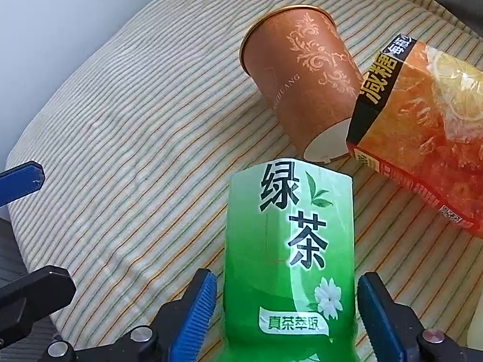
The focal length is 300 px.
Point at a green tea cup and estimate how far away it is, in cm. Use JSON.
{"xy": [289, 273], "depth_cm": 10.3}
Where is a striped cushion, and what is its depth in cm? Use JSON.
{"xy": [126, 137], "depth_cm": 21.6}
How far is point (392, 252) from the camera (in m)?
0.159
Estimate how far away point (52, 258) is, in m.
0.185
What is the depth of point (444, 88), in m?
0.108
